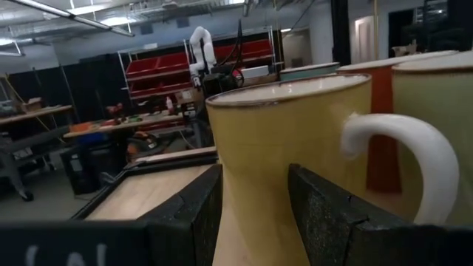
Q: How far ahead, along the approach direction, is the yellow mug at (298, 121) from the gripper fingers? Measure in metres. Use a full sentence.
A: For the fingertips to be even with the yellow mug at (298, 121), the arm must advance 0.013m.
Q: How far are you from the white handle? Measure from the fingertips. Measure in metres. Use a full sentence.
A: Measured from the fingertips, the white handle is 0.074m away.
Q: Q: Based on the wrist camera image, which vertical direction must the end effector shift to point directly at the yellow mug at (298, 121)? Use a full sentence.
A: In the wrist camera image, pointing straight at the yellow mug at (298, 121) requires the gripper to move up.
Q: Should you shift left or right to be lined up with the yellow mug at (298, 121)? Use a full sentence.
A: To line up with the yellow mug at (298, 121), the gripper must shift right.
